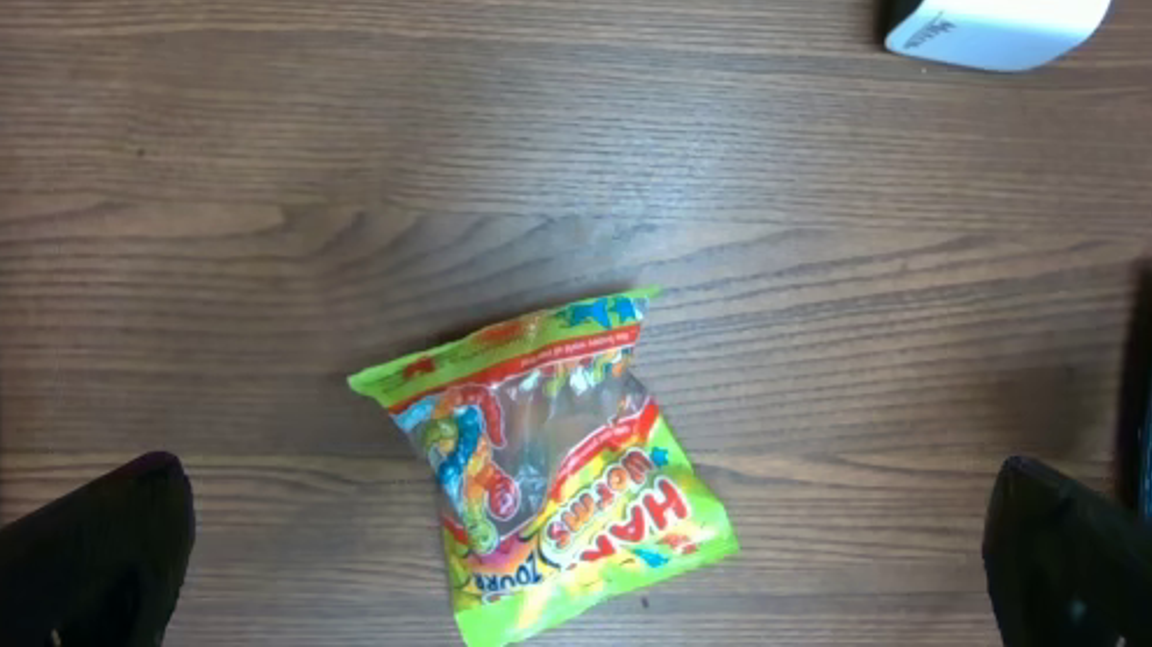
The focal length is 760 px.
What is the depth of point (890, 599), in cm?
40.2
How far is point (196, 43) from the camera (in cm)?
37.4
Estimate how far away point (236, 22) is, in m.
0.376
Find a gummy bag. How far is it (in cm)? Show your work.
Pixel: (582, 515)
Endpoints: (498, 326), (594, 603)
Apparent size = sqrt((594 - 498)^2 + (603 - 326)^2) = 293 px
Physical size: about 14.4 cm
Depth = focal length * physical size / apparent size = 760 * 14.4 / 293 = 37.4 cm
